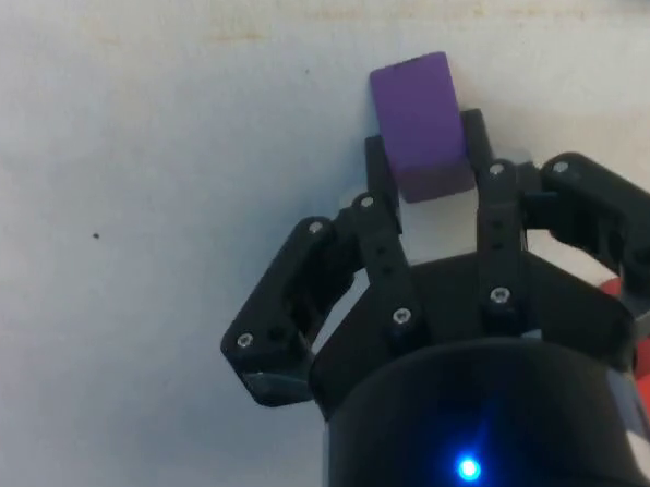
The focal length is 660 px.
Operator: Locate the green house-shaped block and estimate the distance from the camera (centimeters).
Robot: not visible
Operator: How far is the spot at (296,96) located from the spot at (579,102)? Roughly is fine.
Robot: 10 centimeters
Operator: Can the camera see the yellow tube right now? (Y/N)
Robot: N
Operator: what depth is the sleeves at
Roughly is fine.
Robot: not found
